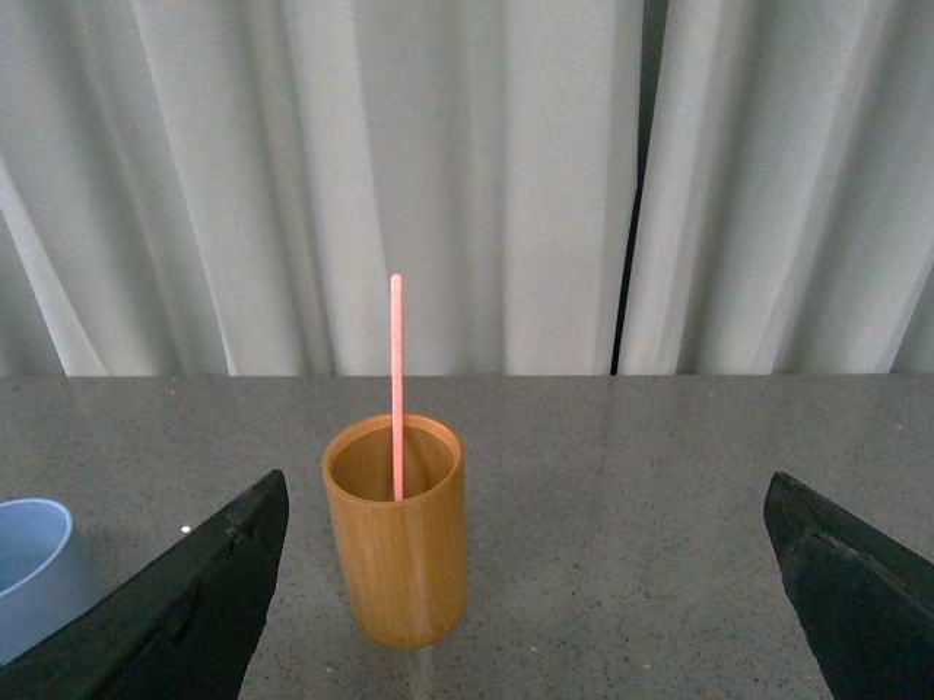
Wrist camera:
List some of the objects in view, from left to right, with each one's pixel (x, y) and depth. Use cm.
light blue cup: [48, 579], 30.2 cm
pink stick: [397, 360], 36.0 cm
orange cup: [404, 569], 32.5 cm

